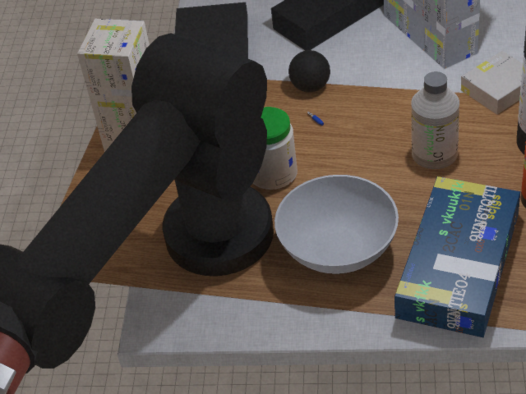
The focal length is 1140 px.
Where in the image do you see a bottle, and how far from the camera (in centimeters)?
(435,123), 148.9 centimeters

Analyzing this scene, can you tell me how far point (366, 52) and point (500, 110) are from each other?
238 mm

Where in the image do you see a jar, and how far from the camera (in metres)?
(277,151), 1.497 metres

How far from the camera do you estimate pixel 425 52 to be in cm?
172.1

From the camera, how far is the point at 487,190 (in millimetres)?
1453

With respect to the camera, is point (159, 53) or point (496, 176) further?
point (496, 176)

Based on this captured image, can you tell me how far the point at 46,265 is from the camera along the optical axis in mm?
1286

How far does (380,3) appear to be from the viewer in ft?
5.917

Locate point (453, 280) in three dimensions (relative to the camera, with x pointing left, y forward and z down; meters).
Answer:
(-0.227, 1.359, 0.099)

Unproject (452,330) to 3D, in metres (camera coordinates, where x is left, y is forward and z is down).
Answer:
(-0.226, 1.359, 0.159)

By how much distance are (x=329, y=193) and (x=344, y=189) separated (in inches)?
0.80

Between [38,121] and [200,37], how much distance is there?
1.172 metres

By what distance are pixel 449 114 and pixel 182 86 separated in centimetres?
38.9

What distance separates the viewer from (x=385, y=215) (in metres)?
1.457

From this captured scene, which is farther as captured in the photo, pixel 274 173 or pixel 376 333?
pixel 274 173

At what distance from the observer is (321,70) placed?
1.644m

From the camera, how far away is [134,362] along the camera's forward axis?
139.9 centimetres

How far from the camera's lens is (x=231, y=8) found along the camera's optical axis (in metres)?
1.800

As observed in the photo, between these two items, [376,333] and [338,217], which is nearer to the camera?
[376,333]
